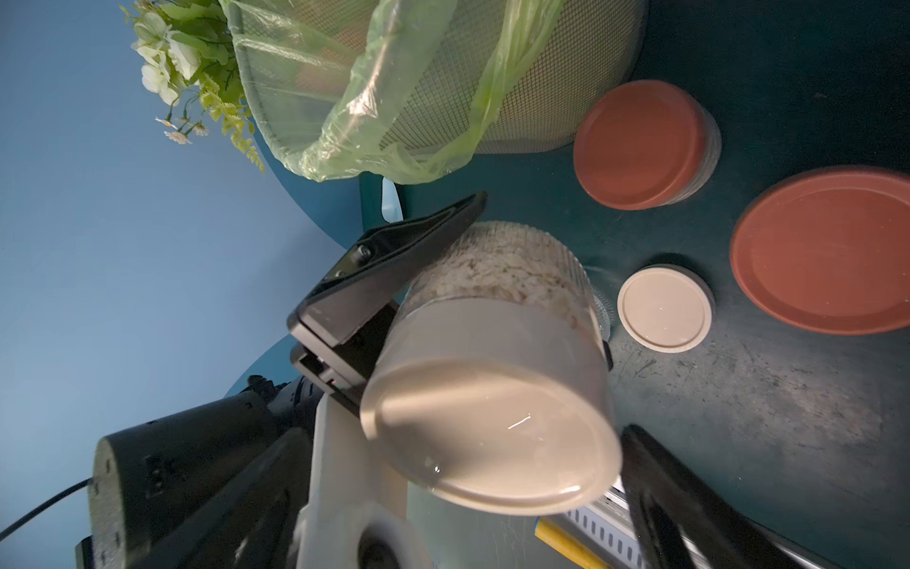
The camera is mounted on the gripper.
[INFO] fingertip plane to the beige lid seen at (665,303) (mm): 203
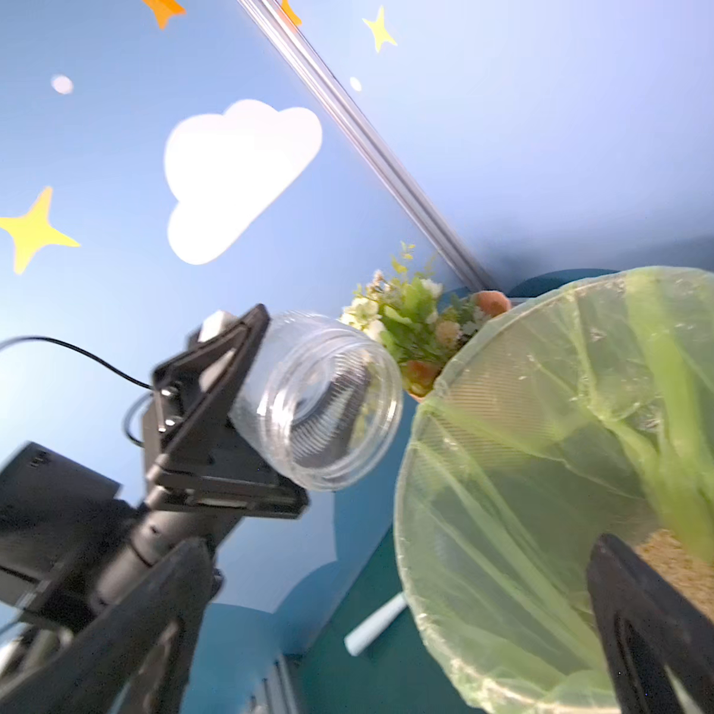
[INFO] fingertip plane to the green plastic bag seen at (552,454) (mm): 244
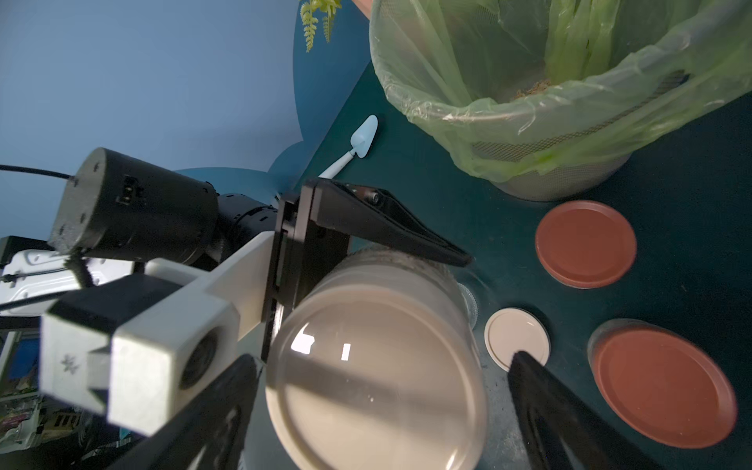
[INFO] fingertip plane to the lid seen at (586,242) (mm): 168
